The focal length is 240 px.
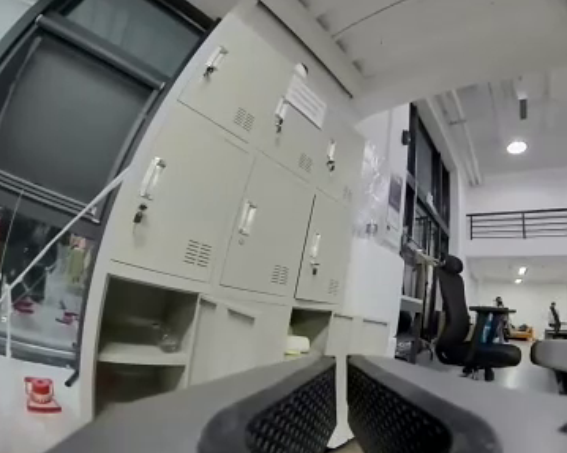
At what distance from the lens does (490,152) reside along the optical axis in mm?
4498

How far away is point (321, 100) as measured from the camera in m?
1.040

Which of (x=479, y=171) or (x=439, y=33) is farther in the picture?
(x=479, y=171)

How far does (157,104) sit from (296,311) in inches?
53.28

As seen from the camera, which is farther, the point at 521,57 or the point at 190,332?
the point at 521,57

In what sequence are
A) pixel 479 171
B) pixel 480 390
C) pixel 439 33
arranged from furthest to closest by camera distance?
pixel 479 171
pixel 439 33
pixel 480 390

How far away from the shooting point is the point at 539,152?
11.815 ft

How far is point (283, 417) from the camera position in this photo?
67 millimetres

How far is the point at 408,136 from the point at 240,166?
294.2 cm

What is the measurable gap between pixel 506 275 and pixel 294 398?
24.743 ft

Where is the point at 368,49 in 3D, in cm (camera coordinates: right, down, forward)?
(64.8, -152.8, 167.8)

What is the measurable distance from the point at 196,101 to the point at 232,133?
0.146 meters

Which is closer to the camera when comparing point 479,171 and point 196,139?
point 196,139

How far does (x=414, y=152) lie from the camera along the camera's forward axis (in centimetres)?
359.1

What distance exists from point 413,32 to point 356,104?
0.813 m

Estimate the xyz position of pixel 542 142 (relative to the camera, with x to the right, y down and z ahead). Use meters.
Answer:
(5.873, -2.104, 3.357)

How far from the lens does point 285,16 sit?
4.749ft

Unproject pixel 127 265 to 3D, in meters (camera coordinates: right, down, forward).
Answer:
(-0.382, 0.091, 0.553)

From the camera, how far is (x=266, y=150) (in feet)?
2.731

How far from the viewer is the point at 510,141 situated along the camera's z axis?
3.886 meters

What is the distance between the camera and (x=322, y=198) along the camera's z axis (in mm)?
1007

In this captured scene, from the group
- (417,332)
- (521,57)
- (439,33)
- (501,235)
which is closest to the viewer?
(521,57)

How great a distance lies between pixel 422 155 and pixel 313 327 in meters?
4.512
